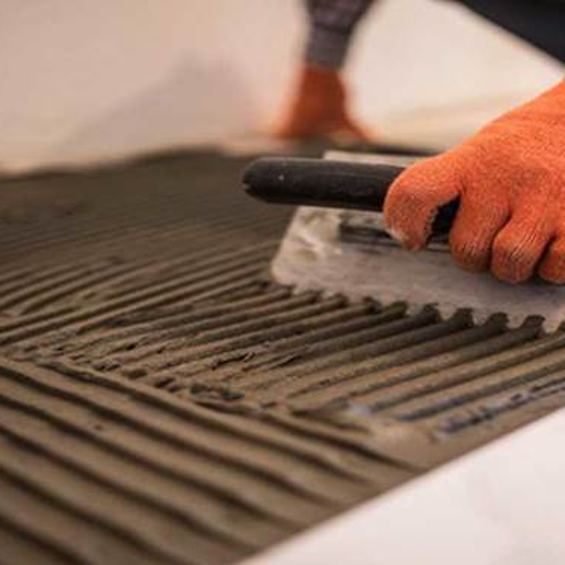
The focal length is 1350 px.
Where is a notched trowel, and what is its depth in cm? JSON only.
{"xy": [420, 280], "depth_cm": 81.2}
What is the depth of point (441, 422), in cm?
63.5
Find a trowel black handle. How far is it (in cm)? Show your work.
Location: (330, 185)
Edges: (245, 171), (456, 206)
Span in the image = √((456 − 245)² + (206 − 171)²) = 214 px
True span ≈ 12.3 cm
Depth = focal length × true span ÷ span in the image = 1350 × 12.3 ÷ 214 = 77.6 cm
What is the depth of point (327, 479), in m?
0.60
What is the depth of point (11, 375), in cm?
72.2
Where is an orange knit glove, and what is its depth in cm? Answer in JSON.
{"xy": [546, 175], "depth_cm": 72.7}
